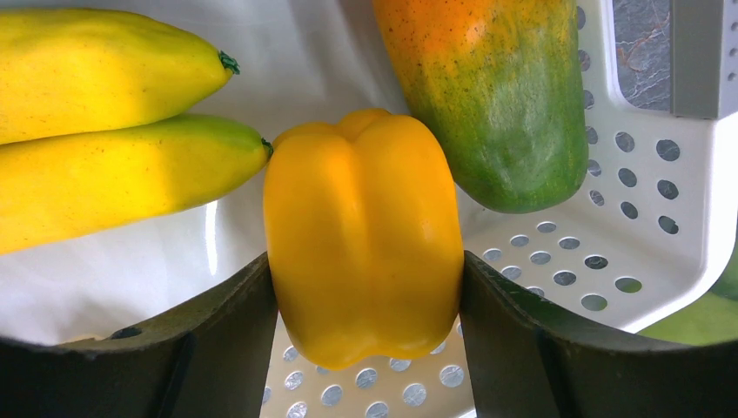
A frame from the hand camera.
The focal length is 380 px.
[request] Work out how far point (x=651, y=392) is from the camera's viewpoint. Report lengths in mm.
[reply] 47 mm
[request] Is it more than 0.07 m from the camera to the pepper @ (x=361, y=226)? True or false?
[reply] True
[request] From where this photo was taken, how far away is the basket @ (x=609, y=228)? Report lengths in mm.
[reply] 156 mm
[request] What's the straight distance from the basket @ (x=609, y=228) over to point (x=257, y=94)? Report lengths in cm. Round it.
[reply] 15 cm
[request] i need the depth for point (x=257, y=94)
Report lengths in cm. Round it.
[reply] 15 cm
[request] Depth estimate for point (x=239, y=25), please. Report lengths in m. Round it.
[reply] 0.14 m
